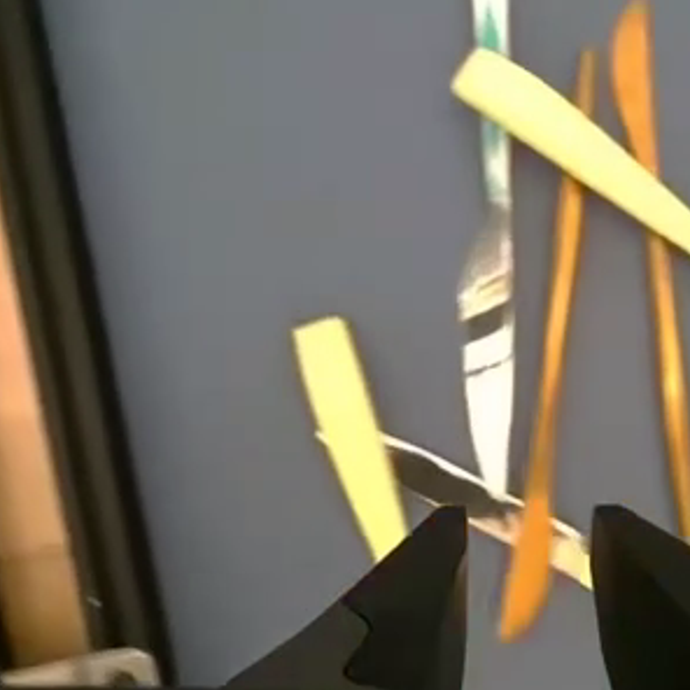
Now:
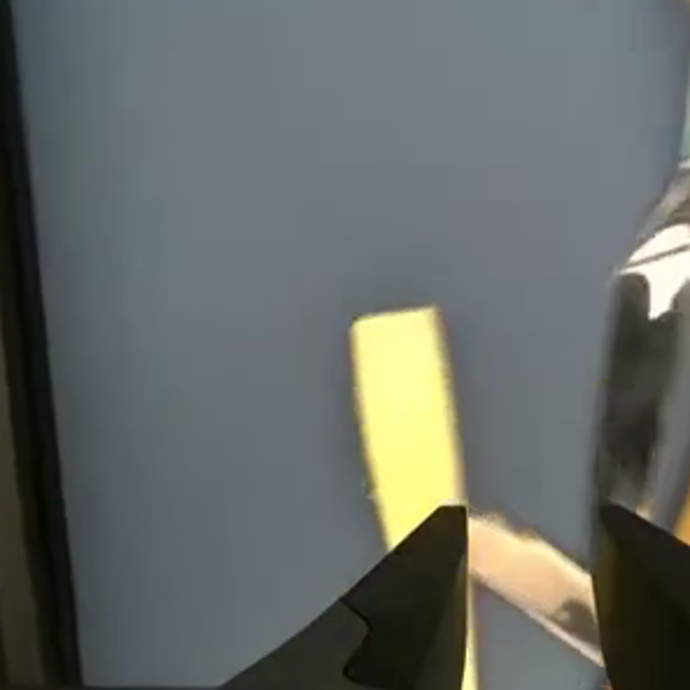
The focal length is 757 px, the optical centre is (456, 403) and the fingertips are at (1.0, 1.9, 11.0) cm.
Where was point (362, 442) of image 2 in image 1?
[309, 405]
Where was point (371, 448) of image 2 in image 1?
[314, 408]
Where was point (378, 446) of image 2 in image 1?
[320, 408]
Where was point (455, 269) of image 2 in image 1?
[352, 290]
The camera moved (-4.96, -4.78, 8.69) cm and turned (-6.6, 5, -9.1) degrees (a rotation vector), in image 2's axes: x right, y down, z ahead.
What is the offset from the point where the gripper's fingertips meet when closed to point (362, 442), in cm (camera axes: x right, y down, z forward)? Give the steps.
Match in image 1: (309, 405)
Lens distortion: small
Without the rotation = (309, 405) rotated by (6.6, -5, 9.1) degrees = (246, 287)
Parallax in y = 287 - 442 = -155 px
Pixels from centre = 287 - 403 = -116 px
Depth = (focal length × move down - pixels from centre × move ahead) / parallax = (757 × (-4.78) - (-116) × 8.69) / (-155) = (-3618.46 - (-1008.04)) / (-155) = -2610.42 / (-155) = 16.8 cm
Right of the camera = (x - centre x) × depth / focal length = (362 - 456) × 16.8 / 757 = -2.1 cm
Down from the camera = (y - centre y) × depth / focal length = (442 - 403) × 16.8 / 757 = 0.9 cm
Offset = (right, down, depth) - fingertips = (-2.1, 0.9, 16.8) - (1.0, 1.9, 11.0) = (-3.1, -1.0, 5.8) cm
Is that point where the fingertips would close? no
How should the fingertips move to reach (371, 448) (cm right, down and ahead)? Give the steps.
Match in image 1: (314, 408)
Lens distortion: small
Without the rotation = (314, 408) rotated by (6.6, -5, 9.1) degrees = (251, 291)
Parallax in y = 291 - 448 = -157 px
Pixels from centre = 291 - 403 = -112 px
Depth = (focal length × move down - pixels from centre × move ahead) / parallax = (757 × (-4.78) - (-112) × 8.69) / (-157) = (-3618.46 - (-973.28)) / (-157) = -2645.18 / (-157) = 16.8 cm
Right of the camera = (x - centre x) × depth / focal length = (371 - 456) × 16.8 / 757 = -1.9 cm
Down from the camera = (y - centre y) × depth / focal length = (448 - 403) × 16.8 / 757 = 1.0 cm
Offset = (right, down, depth) - fingertips = (-1.9, 1.0, 16.8) - (1.0, 1.9, 11.0) = (-2.9, -0.9, 5.8) cm
Is that point where the fingertips would close? no
